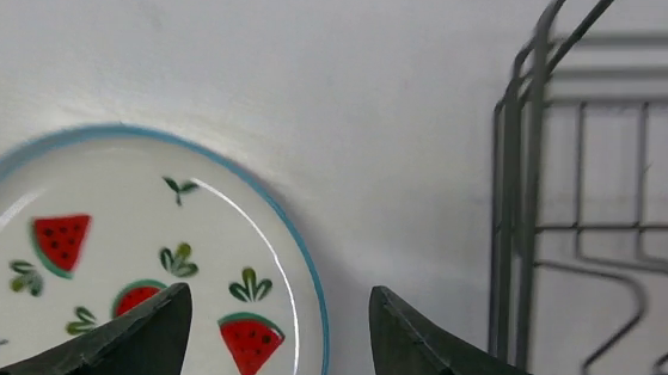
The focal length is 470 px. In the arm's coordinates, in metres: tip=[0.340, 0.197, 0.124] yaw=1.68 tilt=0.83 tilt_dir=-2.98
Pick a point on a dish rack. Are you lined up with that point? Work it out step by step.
Dish rack: pixel (525, 228)
Spot straight below the gripper: (295, 267)
Offset right in the image ≈ 0.122 m
Offset up in the image ≈ 0.020 m
Image right, in the arm's axes = (cos(yaw), sin(yaw)) = (cos(1.68), sin(1.68)) = (-0.109, 0.994)
Image up, in the arm's axes = (-sin(yaw), cos(yaw)) = (-0.994, -0.109)
Move = offset right * image right + offset up * image up = 0.122 * (-0.109, 0.994) + 0.020 * (-0.994, -0.109) = (-0.033, 0.119) m
Target = tip + move = (0.340, 0.197) + (-0.033, 0.119) = (0.307, 0.316) m
Length of the move = sqrt((-0.033)^2 + 0.119^2) = 0.123 m
Lined up (within 0.02 m)? 0.123 >= 0.02, so no
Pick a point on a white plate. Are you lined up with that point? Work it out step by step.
White plate: pixel (124, 241)
Spot straight below the gripper: (295, 267)
Offset right in the image ≈ -0.088 m
Offset up in the image ≈ 0.013 m
Image right, in the arm's axes = (cos(yaw), sin(yaw)) = (cos(1.68), sin(1.68)) = (-0.109, 0.994)
Image up, in the arm's axes = (-sin(yaw), cos(yaw)) = (-0.994, -0.109)
Move = offset right * image right + offset up * image up = -0.088 * (-0.109, 0.994) + 0.013 * (-0.994, -0.109) = (-0.003, -0.089) m
Target = tip + move = (0.340, 0.197) + (-0.003, -0.089) = (0.337, 0.108) m
Length of the move = sqrt((-0.003)^2 + (-0.089)^2) = 0.089 m
Lined up (within 0.02 m)? 0.089 >= 0.02, so no
